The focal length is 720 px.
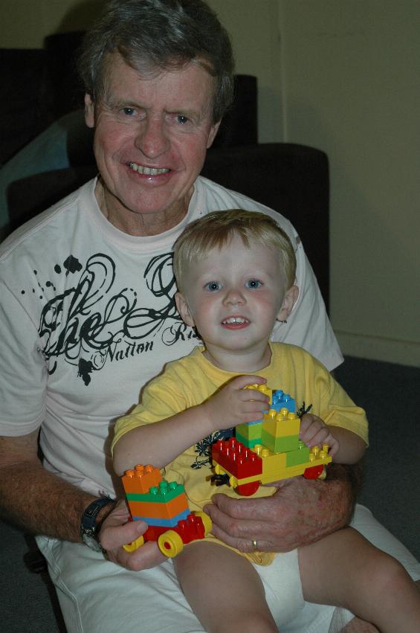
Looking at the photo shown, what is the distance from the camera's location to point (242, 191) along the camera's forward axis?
2.42 m

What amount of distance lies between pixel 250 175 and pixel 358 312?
988 mm

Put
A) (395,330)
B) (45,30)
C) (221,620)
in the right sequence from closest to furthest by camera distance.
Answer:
(221,620)
(395,330)
(45,30)

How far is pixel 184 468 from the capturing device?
1214 mm

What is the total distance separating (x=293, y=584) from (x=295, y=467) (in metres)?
0.21

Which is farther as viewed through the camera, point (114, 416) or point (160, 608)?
point (114, 416)

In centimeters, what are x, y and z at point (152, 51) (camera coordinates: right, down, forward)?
(-10, -44, 120)

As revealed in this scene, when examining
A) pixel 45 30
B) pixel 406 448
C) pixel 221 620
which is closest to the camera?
pixel 221 620

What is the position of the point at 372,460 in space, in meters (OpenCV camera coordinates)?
(0.54, 0.47, 2.39)

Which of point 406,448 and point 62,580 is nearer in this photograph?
point 62,580

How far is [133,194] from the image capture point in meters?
1.27

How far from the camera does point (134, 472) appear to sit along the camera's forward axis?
3.37ft

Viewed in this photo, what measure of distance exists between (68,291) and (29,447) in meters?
0.32

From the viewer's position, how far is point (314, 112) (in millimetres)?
3043

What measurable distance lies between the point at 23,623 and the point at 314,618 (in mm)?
872

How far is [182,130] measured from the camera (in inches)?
50.5

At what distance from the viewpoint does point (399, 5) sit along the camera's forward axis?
2.68 metres

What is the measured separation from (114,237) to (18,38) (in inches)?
138

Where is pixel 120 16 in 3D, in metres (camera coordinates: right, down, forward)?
(-0.15, -0.51, 1.24)

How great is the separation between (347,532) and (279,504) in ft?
0.46

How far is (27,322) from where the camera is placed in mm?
1272

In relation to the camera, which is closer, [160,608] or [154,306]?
[160,608]

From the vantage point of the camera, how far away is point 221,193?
57.3 inches
